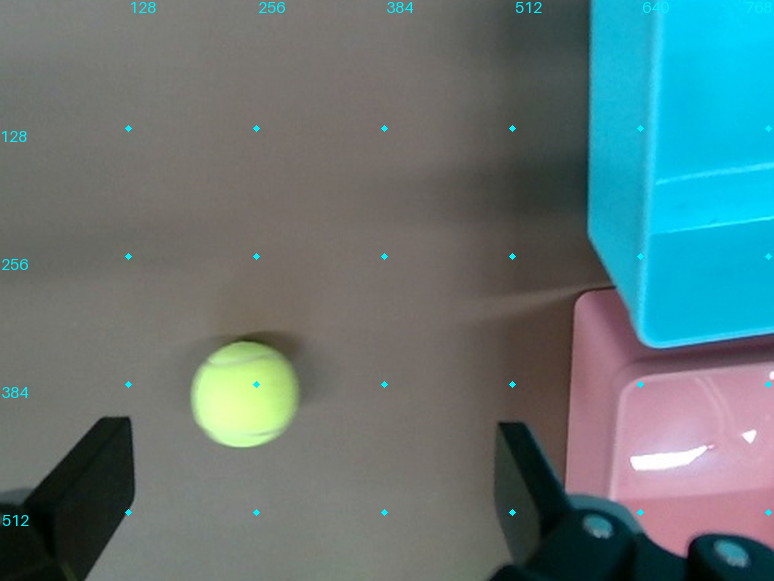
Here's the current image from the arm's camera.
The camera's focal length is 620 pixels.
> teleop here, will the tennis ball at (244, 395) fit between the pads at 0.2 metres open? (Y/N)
Y
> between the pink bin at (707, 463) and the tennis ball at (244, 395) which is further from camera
the pink bin
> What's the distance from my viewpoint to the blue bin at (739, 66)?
0.363 metres
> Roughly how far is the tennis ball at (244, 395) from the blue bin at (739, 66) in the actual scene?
0.365 metres
